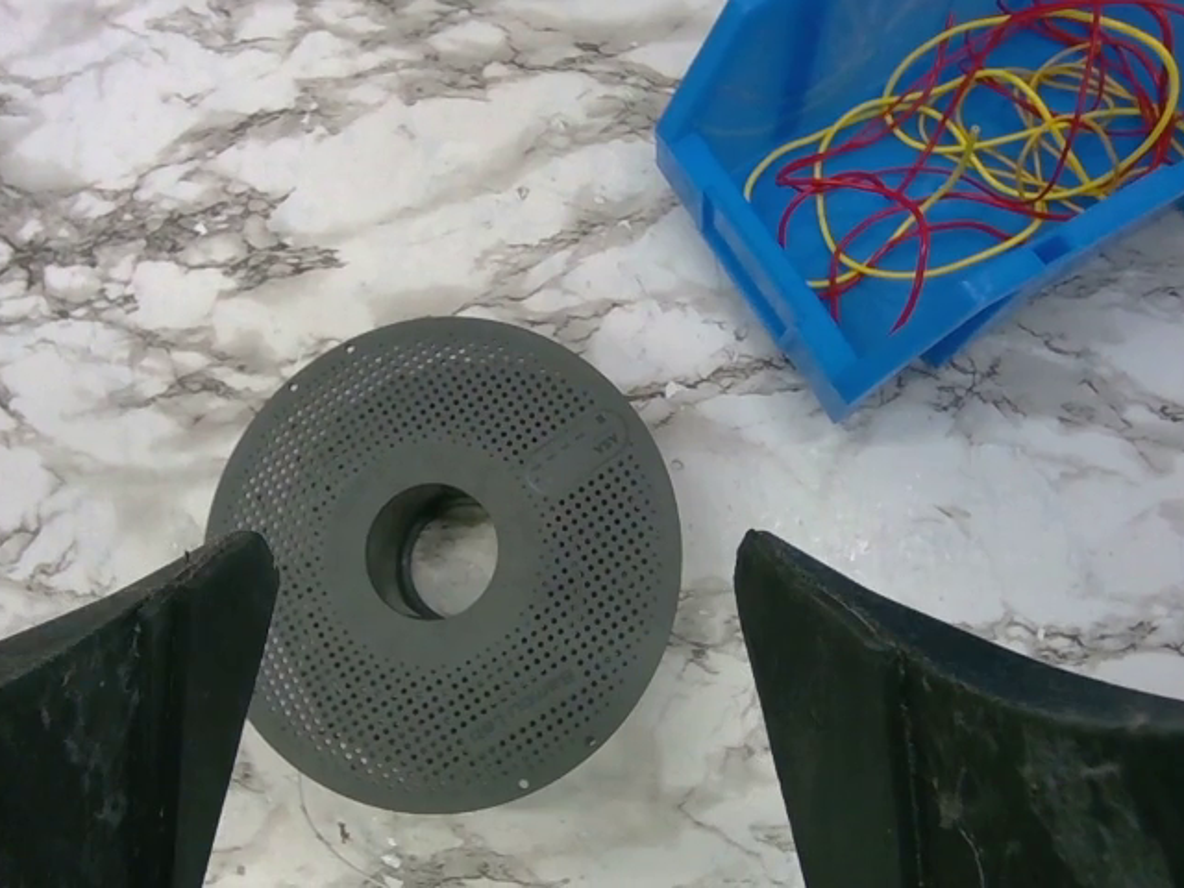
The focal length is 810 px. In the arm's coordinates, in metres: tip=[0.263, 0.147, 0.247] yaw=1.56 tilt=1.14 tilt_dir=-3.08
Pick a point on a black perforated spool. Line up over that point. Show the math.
Black perforated spool: at (572, 555)
Spot straight below the gripper: (592, 610)
Gap right in the picture: about -0.007 m
Gap up in the picture: about 0.021 m
Picture right, in the arm's axes = (cos(yaw), sin(yaw)) = (cos(1.56), sin(1.56)) = (0.011, 1.000)
Picture up, in the arm's axes = (-sin(yaw), cos(yaw)) = (-1.000, 0.011)
Move = gap right * picture right + gap up * picture up = -0.007 * (0.011, 1.000) + 0.021 * (-1.000, 0.011) = (-0.021, -0.007) m
Target = tip + move = (0.263, 0.147) + (-0.021, -0.007) = (0.242, 0.140) m
Distance to move = sqrt((-0.021)^2 + (-0.007)^2) = 0.022 m
Lined up before the move (within 0.02 m)? 0.022 >= 0.02, so no
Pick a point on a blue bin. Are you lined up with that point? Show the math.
Blue bin: at (740, 217)
Spot straight below the gripper: (592, 610)
Gap right in the picture: about 0.068 m
Gap up in the picture: about 0.164 m
Picture right, in the arm's axes = (cos(yaw), sin(yaw)) = (cos(1.56), sin(1.56)) = (0.011, 1.000)
Picture up, in the arm's axes = (-sin(yaw), cos(yaw)) = (-1.000, 0.011)
Move = gap right * picture right + gap up * picture up = 0.068 * (0.011, 1.000) + 0.164 * (-1.000, 0.011) = (-0.163, 0.070) m
Target = tip + move = (0.263, 0.147) + (-0.163, 0.070) = (0.100, 0.217) m
Distance to move = sqrt((-0.163)^2 + 0.070^2) = 0.177 m
Lined up (within 0.02 m)? 0.177 >= 0.02, so no
